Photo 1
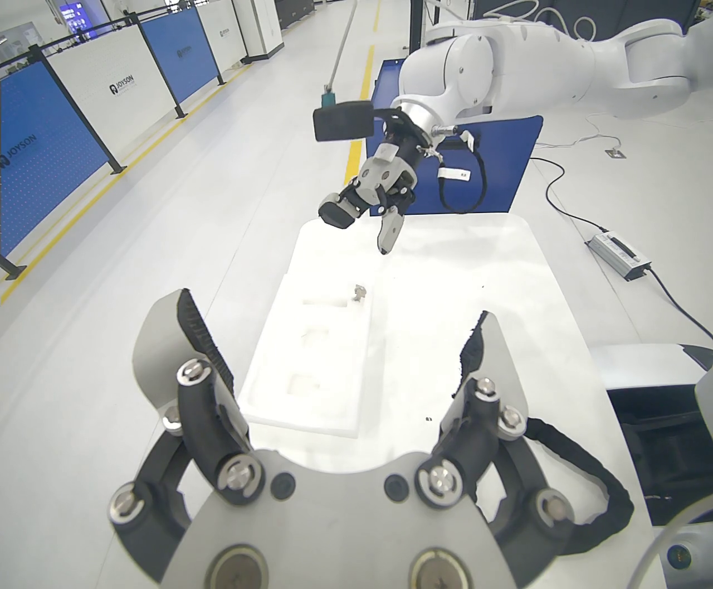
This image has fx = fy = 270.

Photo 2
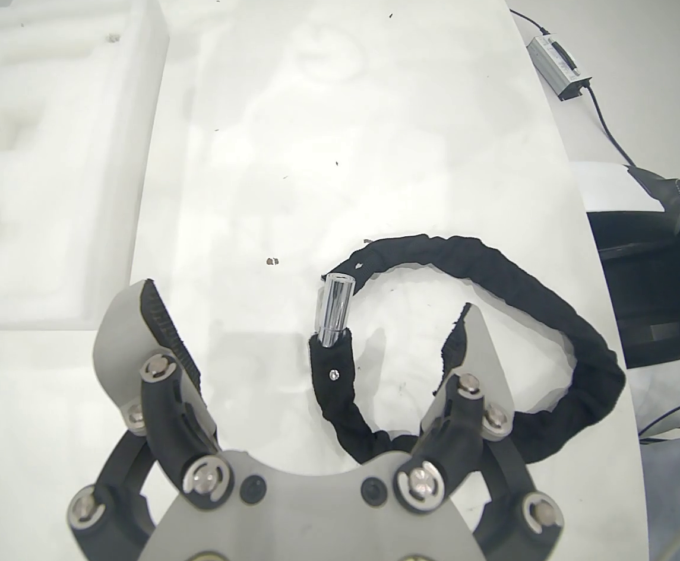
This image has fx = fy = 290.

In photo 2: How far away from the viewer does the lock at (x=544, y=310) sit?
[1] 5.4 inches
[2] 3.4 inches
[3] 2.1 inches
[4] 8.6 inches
[4] 8.6 inches
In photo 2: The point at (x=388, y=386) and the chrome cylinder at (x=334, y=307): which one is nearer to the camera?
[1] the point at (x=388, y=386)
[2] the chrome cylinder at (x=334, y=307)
[2] the chrome cylinder at (x=334, y=307)
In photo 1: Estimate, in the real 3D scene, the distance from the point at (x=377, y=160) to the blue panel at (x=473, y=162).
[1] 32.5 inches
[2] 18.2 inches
[2] 18.2 inches
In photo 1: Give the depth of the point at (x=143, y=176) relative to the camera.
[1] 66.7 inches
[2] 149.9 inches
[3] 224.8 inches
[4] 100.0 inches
[4] 100.0 inches
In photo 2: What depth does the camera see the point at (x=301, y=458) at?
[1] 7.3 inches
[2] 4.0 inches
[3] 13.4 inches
[1] 7.3 inches
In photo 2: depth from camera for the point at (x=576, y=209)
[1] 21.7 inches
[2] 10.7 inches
[2] 10.7 inches
